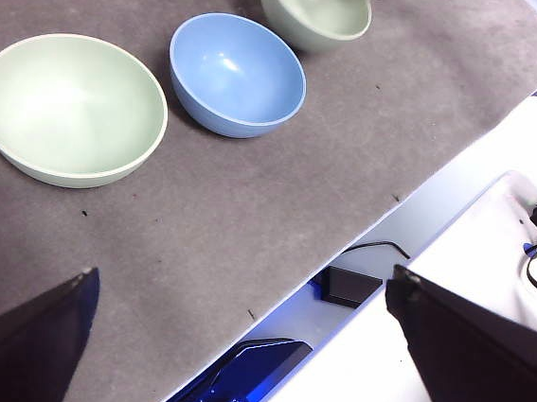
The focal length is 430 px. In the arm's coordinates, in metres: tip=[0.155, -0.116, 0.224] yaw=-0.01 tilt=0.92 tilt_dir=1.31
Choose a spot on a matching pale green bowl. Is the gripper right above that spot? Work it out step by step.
Matching pale green bowl: pixel (69, 109)
Going straight down, the gripper lands at: (152, 387)
Error right in the image ~ -0.097 m
Error up in the image ~ 0.222 m
Image right, in the arm's axes = (cos(yaw), sin(yaw)) = (cos(-0.01), sin(-0.01)) = (1.000, -0.010)
Image up, in the arm's axes = (-sin(yaw), cos(yaw)) = (0.010, 1.000)
Move = error right * image right + error up * image up = -0.097 * (1.000, -0.010) + 0.222 * (0.010, 1.000) = (-0.095, 0.223) m
Goal = tip + move = (0.155, -0.116) + (-0.095, 0.223) = (0.060, 0.107) m
Length of the move = sqrt((-0.095)**2 + 0.223**2) = 0.242 m
Lined up (within 0.02 m)? 0.242 >= 0.02, so no
